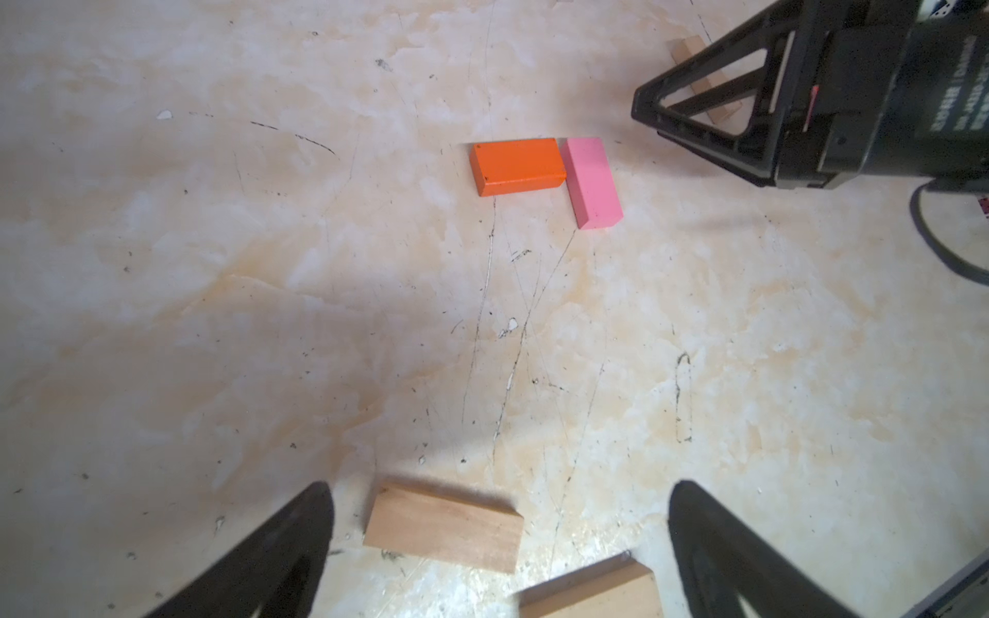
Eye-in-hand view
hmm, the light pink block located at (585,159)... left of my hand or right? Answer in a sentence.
Horizontally, the light pink block located at (585,159) is offset from the gripper to the right.
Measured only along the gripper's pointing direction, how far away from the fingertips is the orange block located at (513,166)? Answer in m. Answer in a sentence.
The remaining forward travel before the fingers are even with the orange block located at (513,166) is 0.179 meters.
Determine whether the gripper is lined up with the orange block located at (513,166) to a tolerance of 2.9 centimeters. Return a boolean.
False
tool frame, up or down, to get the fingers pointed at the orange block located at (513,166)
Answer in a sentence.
In the gripper's own frame, pointing straight at the orange block located at (513,166) requires the gripper to move up.
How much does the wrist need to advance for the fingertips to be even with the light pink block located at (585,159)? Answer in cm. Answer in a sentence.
In the pointing direction, the distance still to close between the jaws and the light pink block located at (585,159) is 20.0 centimeters.
